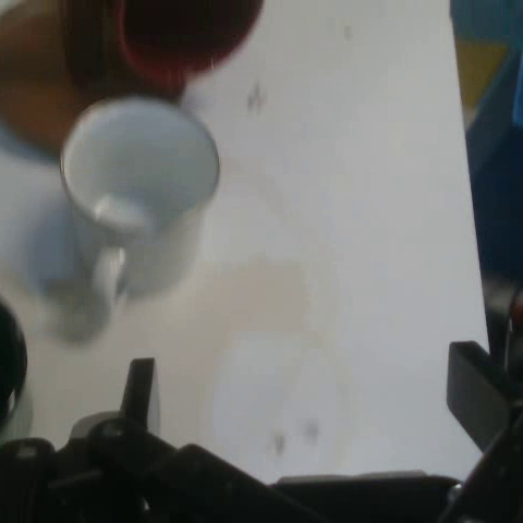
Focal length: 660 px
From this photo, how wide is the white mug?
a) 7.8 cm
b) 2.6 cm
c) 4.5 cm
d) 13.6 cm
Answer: a) 7.8 cm
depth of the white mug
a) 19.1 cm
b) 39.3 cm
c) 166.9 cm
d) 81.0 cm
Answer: b) 39.3 cm
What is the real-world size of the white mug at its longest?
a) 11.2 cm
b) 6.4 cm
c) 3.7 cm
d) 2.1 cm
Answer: a) 11.2 cm
